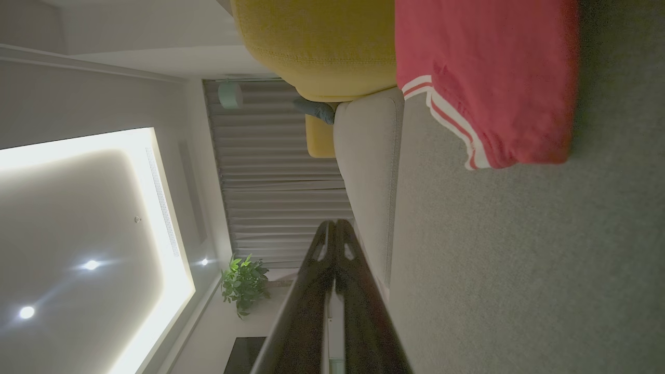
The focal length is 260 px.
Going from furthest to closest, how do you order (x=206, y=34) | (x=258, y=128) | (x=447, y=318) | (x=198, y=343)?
1. (x=258, y=128)
2. (x=198, y=343)
3. (x=206, y=34)
4. (x=447, y=318)

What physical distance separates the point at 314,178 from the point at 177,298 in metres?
2.482

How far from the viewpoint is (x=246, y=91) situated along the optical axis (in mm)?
3457

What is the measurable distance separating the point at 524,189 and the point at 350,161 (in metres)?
0.995

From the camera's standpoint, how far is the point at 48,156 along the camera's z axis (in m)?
1.742

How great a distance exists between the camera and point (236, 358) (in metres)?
2.774

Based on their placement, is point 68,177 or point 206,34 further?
point 68,177

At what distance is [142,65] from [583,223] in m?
2.997

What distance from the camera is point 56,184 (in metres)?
1.865

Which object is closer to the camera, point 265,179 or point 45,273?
point 45,273

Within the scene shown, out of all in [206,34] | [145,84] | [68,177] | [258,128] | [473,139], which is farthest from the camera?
[258,128]

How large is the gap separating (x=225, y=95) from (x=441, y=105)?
131.41 inches

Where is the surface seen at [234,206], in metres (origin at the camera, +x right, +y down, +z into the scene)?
(-1.553, -0.014, 4.034)

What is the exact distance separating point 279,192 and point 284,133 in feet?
2.946

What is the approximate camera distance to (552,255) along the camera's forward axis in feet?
0.435

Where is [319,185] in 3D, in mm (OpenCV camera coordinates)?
(-215, -343, 3957)

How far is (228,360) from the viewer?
9.077ft

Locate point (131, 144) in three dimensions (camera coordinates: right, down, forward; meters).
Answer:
(-2.085, -0.661, 2.599)

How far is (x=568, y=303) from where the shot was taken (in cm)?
12.4

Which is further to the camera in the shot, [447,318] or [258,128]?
[258,128]

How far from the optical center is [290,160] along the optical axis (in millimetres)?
3811

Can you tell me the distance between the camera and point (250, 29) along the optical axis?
1.472 feet

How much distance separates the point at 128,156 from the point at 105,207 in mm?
581
